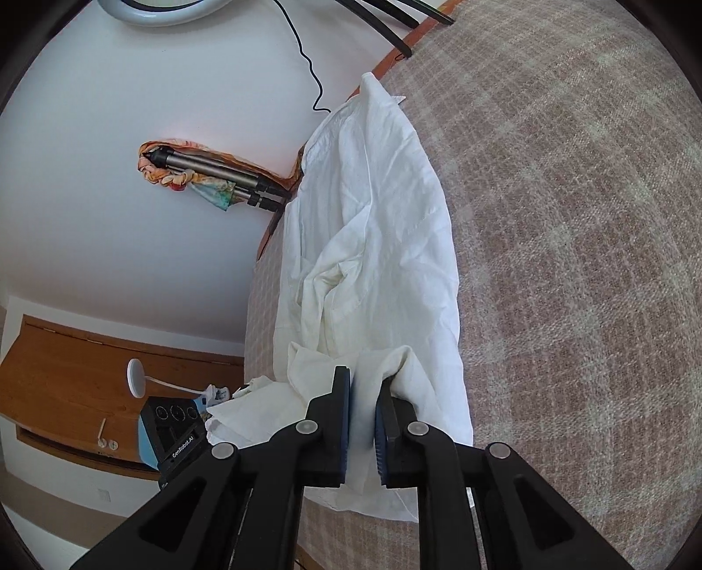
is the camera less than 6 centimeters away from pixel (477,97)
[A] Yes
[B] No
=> B
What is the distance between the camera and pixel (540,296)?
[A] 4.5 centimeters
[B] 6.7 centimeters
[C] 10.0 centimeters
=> C
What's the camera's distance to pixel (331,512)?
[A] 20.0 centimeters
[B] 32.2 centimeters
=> A
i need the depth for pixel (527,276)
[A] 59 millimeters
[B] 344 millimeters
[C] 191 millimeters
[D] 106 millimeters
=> D
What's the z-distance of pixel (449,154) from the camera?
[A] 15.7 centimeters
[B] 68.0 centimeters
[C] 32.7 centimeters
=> A
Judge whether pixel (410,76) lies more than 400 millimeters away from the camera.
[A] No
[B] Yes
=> A
